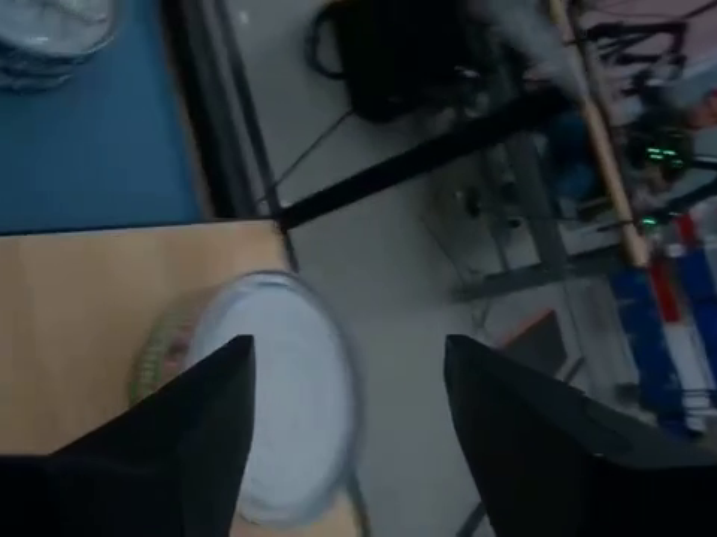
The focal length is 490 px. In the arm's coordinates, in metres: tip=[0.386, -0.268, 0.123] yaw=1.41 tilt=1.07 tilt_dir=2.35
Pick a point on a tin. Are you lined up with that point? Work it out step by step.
Tin: pixel (268, 372)
Going straight down, the gripper lands at: (86, 413)
Error right in the picture ≈ 0.024 m
Error up in the picture ≈ 0.009 m
Picture right, in the arm's axes = (cos(yaw), sin(yaw)) = (cos(1.41), sin(1.41)) = (0.160, 0.987)
Picture up, in the arm's axes = (-sin(yaw), cos(yaw)) = (-0.987, 0.160)
Move = error right · picture right + error up · picture up = 0.024 · (0.160, 0.987) + 0.009 · (-0.987, 0.160) = (-0.005, 0.025) m
Target = tip + move = (0.386, -0.268) + (-0.005, 0.025) = (0.381, -0.243) m
Distance to move = √((-0.005)² + 0.025²) = 0.025 m
Lined up (within 0.02 m)? 0.025 ≥ 0.02, so no
